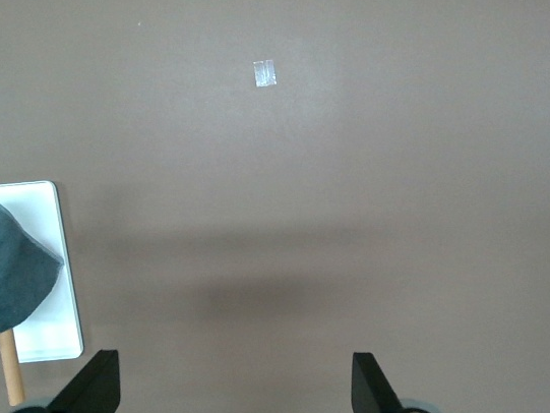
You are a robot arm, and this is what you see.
The surface at 200,315 appears at a camera distance of 0.522 meters.
The camera is separated from the surface at 429,325 by 0.538 meters.
Along the camera's viewing axis, the surface at 460,224 is 0.521 meters out.
Between the surface at 253,64 and the surface at 460,224, the distance is 0.335 meters.
The camera sees the surface at 253,64 at a depth of 0.483 meters.
Seen from the camera, the surface at 210,319 lies at a depth of 0.524 meters.
The surface at 111,165 sits 0.491 meters from the camera.
Looking through the camera, the surface at 500,242 is about 0.526 meters away.
